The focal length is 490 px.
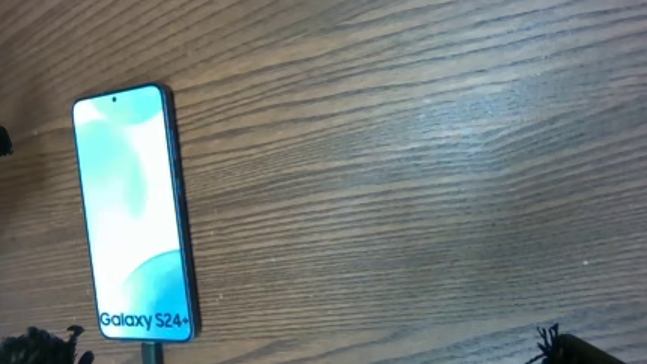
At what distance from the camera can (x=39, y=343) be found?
0.083m

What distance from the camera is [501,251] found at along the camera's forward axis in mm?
238

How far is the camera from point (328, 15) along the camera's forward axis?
25.8 centimetres

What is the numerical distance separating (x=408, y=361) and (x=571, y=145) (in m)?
0.134

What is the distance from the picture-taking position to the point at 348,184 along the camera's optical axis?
0.856ft

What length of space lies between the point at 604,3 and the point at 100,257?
311mm

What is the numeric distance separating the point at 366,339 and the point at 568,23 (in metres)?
0.184

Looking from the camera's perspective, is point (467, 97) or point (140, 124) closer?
point (467, 97)

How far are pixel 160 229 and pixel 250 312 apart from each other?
0.074 meters

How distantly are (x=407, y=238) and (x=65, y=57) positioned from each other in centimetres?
25.0

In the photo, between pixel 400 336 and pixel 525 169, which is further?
pixel 400 336

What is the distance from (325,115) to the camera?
262 millimetres

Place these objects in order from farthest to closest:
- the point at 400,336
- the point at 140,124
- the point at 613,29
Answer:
the point at 140,124 → the point at 400,336 → the point at 613,29

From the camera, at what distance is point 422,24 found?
24.3cm

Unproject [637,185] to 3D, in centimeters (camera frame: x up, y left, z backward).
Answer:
(-0.2, -13.9, -21.8)

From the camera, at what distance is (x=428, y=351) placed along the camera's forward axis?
253 millimetres

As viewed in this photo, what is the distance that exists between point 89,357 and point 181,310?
0.094m

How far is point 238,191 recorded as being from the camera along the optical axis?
282 mm

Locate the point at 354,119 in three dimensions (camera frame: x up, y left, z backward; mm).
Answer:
(33, -16, -257)

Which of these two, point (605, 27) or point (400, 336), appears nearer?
point (605, 27)

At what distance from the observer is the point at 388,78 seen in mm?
250

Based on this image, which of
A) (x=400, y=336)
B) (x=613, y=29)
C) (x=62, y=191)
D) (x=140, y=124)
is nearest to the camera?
(x=613, y=29)

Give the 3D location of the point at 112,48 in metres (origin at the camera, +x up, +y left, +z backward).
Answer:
(0.085, 0.134, -0.305)
